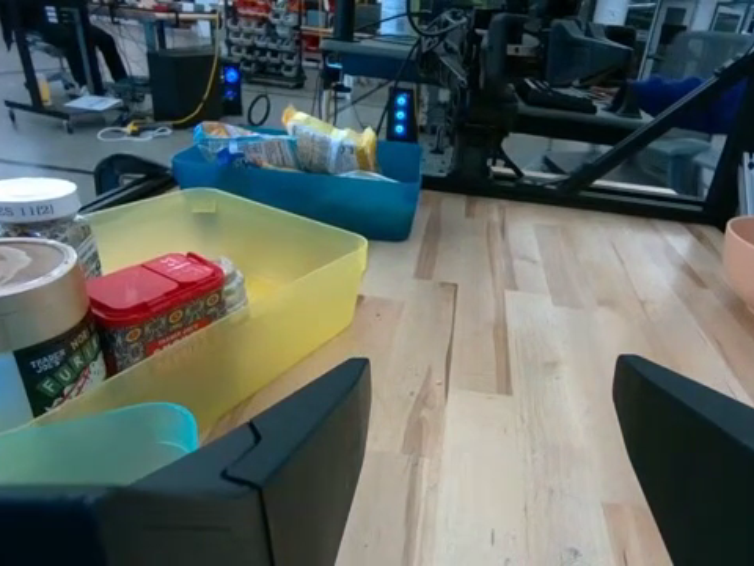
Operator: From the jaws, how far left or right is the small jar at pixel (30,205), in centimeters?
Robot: Maybe 24.0 centimeters left.
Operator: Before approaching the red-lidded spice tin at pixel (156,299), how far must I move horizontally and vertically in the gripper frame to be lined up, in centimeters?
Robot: Shift 15.4 centimeters left and 3.4 centimeters down.
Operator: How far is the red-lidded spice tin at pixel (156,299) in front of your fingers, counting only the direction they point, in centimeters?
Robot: Still 13.4 centimeters.
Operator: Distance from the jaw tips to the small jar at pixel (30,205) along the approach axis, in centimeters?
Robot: Roughly 17.7 centimeters ahead of the tips.
